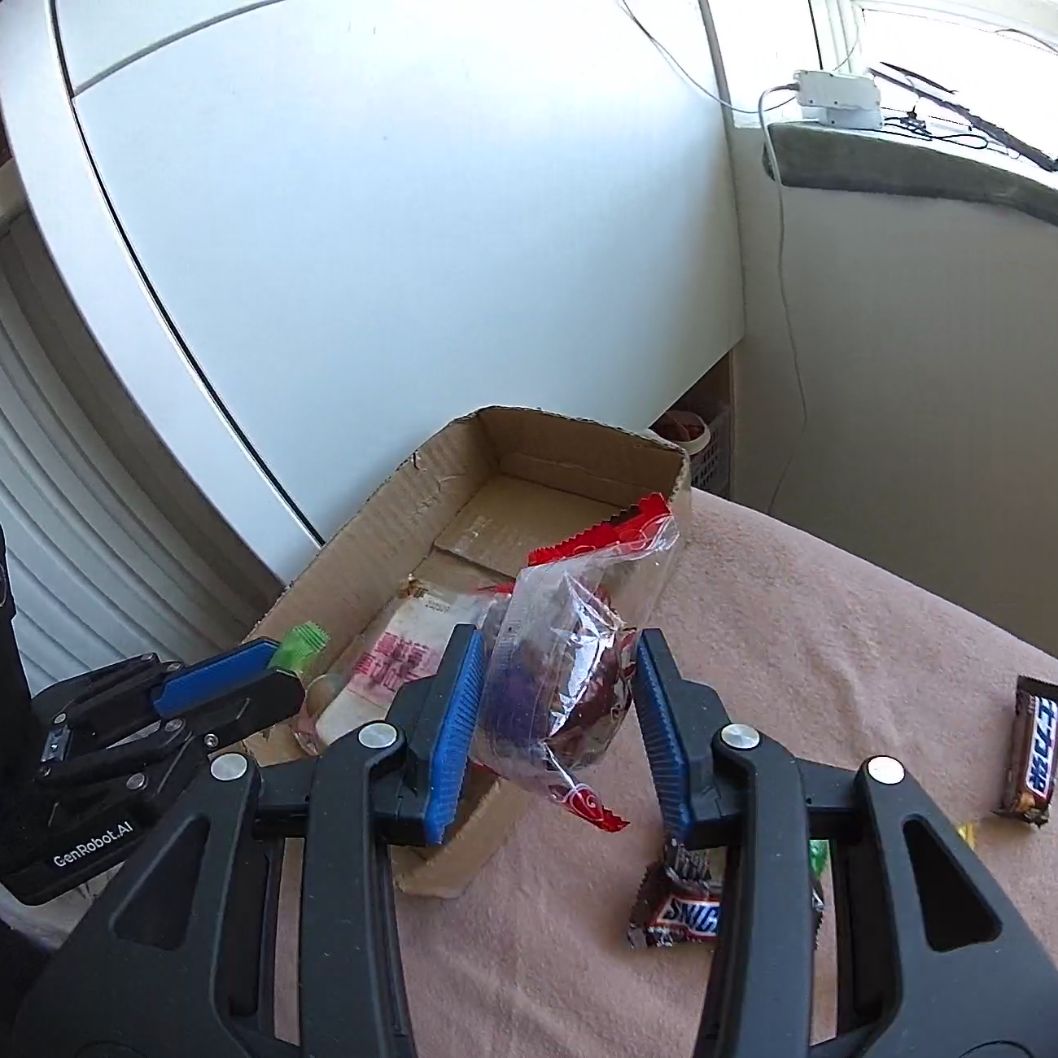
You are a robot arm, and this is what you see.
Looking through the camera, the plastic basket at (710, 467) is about 83 cm away.
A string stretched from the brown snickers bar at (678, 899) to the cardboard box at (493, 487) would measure 29 cm.
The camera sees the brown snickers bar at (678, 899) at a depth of 15 cm.
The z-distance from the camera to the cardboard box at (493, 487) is 37 cm.
